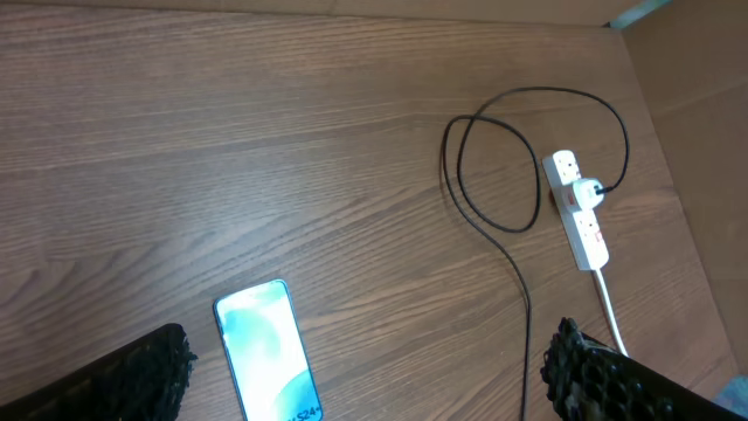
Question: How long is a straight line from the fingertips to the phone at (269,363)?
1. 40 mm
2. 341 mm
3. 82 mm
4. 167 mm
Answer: 2

